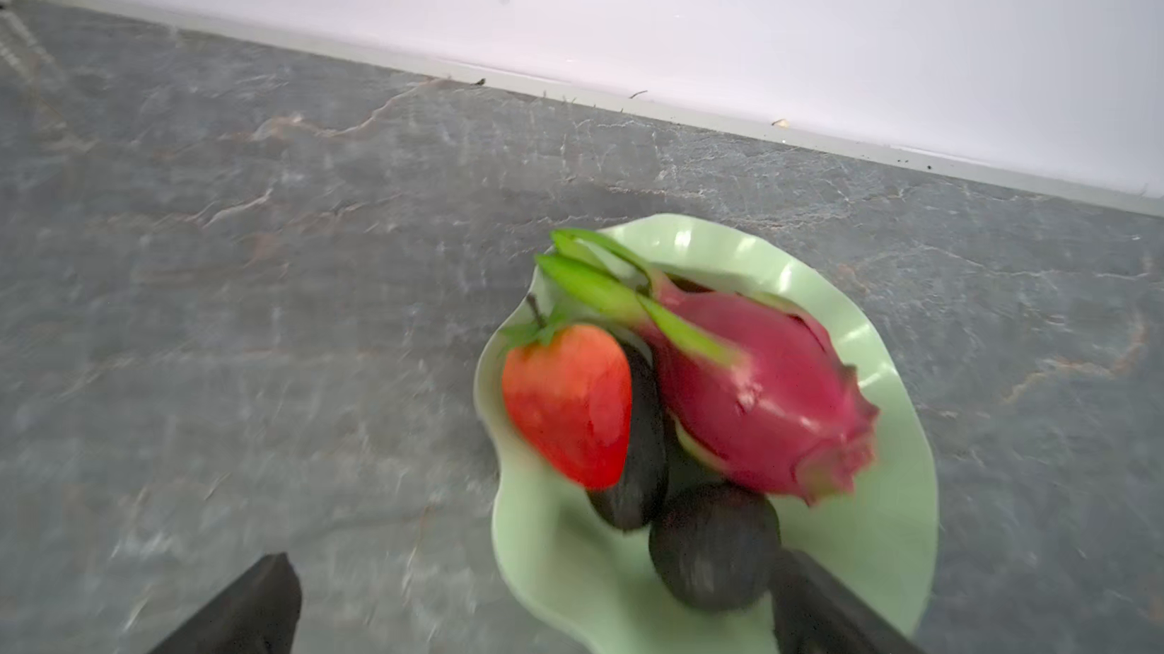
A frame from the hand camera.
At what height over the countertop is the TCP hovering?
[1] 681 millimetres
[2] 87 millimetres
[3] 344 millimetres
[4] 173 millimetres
[4] 173 millimetres
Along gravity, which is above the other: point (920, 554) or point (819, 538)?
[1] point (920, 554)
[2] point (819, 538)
[1] point (920, 554)
